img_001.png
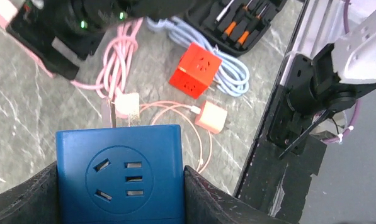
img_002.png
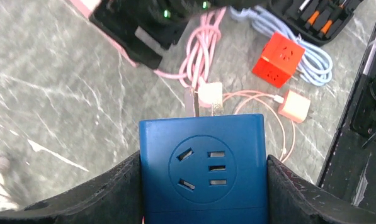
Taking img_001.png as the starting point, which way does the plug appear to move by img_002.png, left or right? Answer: right
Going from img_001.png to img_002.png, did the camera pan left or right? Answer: left
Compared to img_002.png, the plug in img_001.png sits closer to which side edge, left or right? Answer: left
